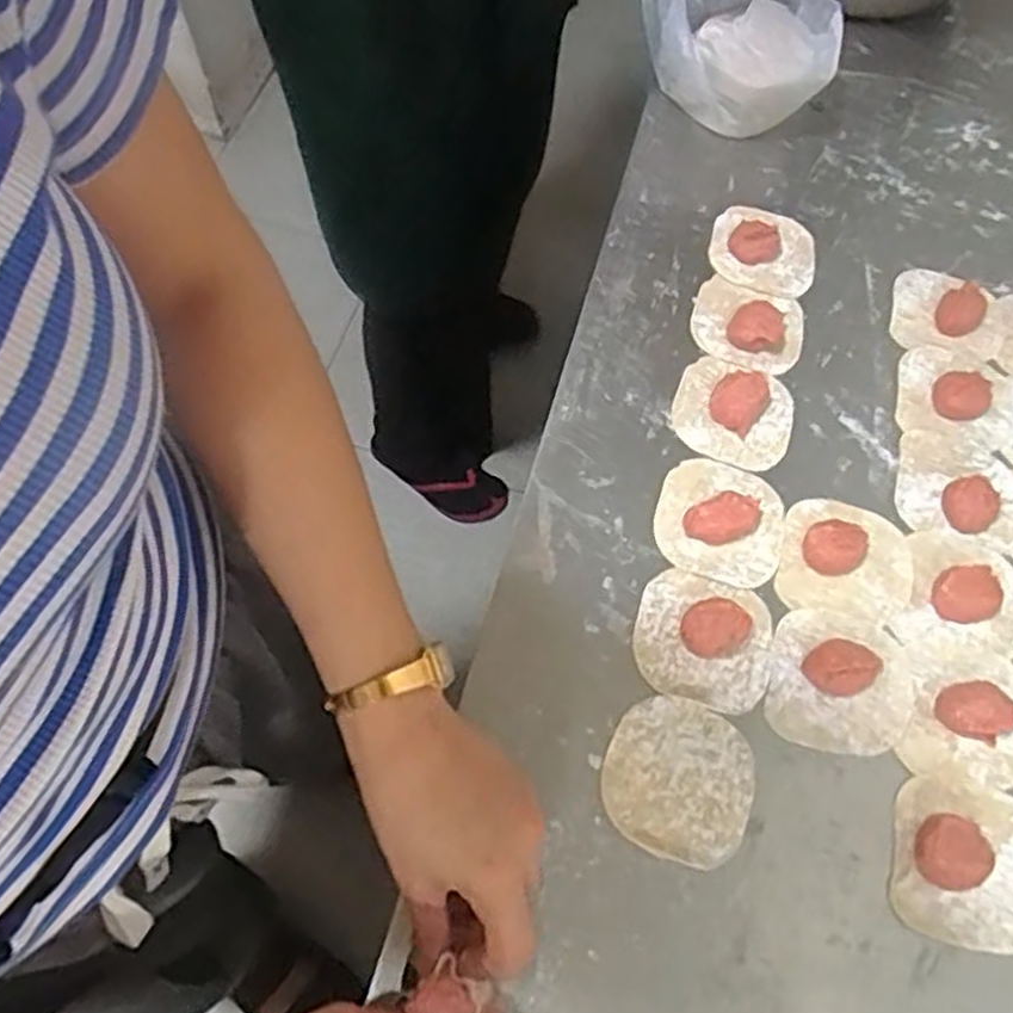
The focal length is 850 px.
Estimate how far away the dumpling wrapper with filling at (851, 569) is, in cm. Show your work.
Edges: (774, 576), (913, 575)
Actual size ~ 8.3 cm
Size in the image = sqrt((913 - 774)**2 + (576 - 575)**2) = 139 px
Depth = focal length * actual size / size in the image = 850 * 8.3 / 139 = 50.8 cm
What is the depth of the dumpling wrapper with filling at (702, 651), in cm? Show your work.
Edges: (634, 621), (770, 663)
Actual size ~ 8.0 cm
Size in the image = sqrt((770 - 634)**2 + (663 - 621)**2) = 142 px
Depth = focal length * actual size / size in the image = 850 * 8.0 / 142 = 47.9 cm
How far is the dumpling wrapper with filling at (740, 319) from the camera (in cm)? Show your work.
Edges: (691, 309), (802, 345)
Actual size ~ 8.2 cm
Size in the image = sqrt((802 - 691)**2 + (345 - 309)**2) = 117 px
Depth = focal length * actual size / size in the image = 850 * 8.2 / 117 = 59.6 cm
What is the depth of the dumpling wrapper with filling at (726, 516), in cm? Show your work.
Edges: (656, 505), (781, 547)
Actual size ~ 8.1 cm
Size in the image = sqrt((781 - 656)**2 + (547 - 505)**2) = 132 px
Depth = focal length * actual size / size in the image = 850 * 8.1 / 132 = 52.2 cm
